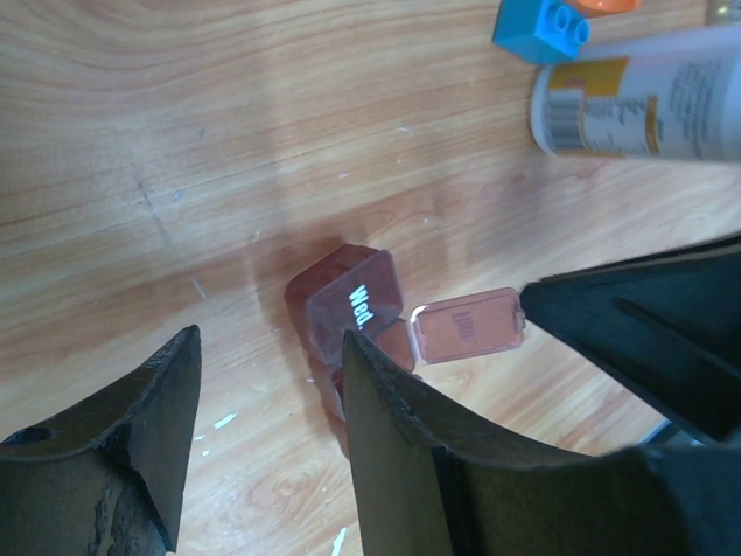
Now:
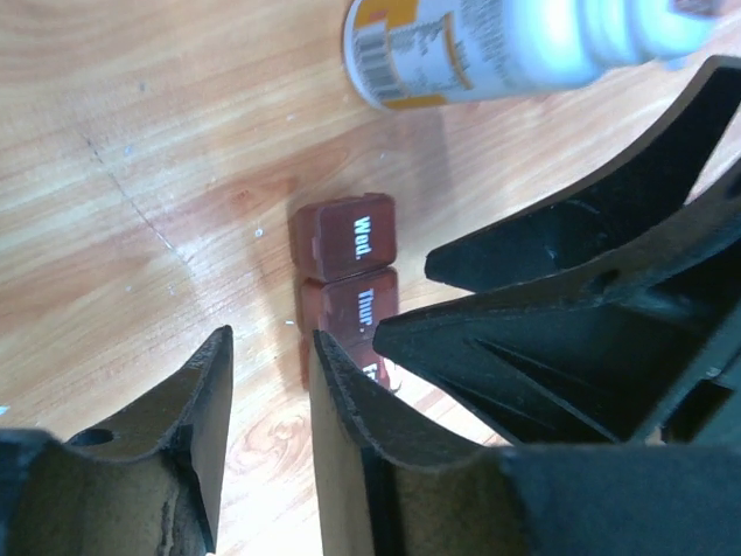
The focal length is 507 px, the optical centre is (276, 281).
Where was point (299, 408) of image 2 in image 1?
[306, 465]
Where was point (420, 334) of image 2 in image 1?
moved
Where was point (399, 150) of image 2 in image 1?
[443, 216]
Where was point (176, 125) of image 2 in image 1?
[230, 174]
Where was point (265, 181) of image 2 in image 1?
[309, 237]
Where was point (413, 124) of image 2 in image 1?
[460, 191]
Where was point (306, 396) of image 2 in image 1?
[315, 454]
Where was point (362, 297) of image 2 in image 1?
hidden
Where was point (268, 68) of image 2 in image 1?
[329, 124]
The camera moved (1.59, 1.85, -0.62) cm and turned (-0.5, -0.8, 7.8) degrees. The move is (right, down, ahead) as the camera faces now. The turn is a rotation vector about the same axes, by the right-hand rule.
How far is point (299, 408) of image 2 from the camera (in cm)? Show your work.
Same point in image 1: (306, 465)
Lens distortion: small
With the camera's turn undone = (306, 465) rotated by (0.5, 0.8, -7.8) degrees = (337, 454)
Shift in y = 454 - 408 = 46 px
Pixels from centre = 454 - 281 = 173 px
Depth = (focal length * move down - pixels from centre * move ahead) / shift = (507 * 1.85 - 173 * (-0.62)) / 46 = (937.95 - (-107.26)) / 46 = 1045.21 / 46 = 22.7 cm
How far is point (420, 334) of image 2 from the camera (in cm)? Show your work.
Same point in image 1: it moved, so can't triangulate
Depth: about 16.5 cm
